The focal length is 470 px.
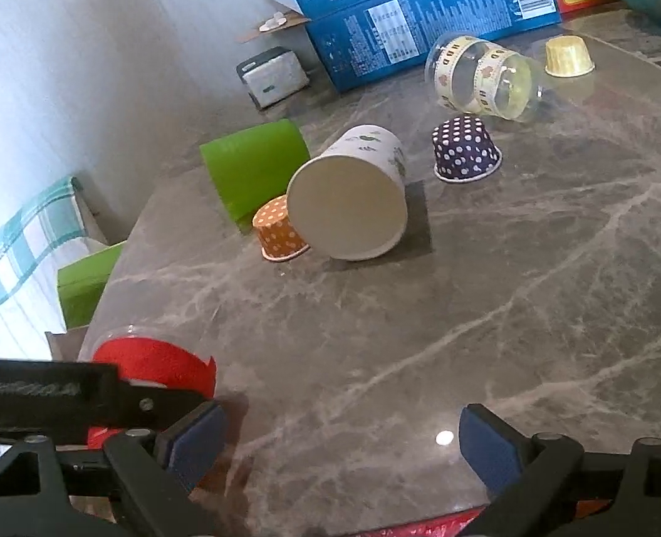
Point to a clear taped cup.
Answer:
(479, 76)

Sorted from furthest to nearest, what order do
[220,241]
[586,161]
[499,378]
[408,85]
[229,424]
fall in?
[408,85] > [220,241] > [586,161] > [229,424] > [499,378]

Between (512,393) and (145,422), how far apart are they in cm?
14.3

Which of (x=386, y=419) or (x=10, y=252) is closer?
(x=386, y=419)

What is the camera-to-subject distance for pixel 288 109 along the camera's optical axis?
58.6 centimetres

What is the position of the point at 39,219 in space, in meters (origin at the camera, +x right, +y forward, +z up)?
(-0.562, 0.778, 0.103)

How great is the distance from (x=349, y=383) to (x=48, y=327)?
0.896 metres

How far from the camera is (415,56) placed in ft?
1.669

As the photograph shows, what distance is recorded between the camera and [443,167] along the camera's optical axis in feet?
0.982

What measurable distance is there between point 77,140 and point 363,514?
2.871 ft

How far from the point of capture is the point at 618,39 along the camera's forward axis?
37.4cm

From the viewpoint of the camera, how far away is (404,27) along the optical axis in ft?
1.591

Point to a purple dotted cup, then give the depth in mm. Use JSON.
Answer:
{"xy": [463, 148], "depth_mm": 282}

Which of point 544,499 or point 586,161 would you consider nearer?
point 544,499

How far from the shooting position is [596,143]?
0.869 ft

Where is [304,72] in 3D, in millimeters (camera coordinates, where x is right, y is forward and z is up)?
(-39, 628, 281)

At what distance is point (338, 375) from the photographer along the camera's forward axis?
22.1 cm

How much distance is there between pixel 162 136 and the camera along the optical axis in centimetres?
80.5

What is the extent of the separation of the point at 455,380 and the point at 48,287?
885 millimetres
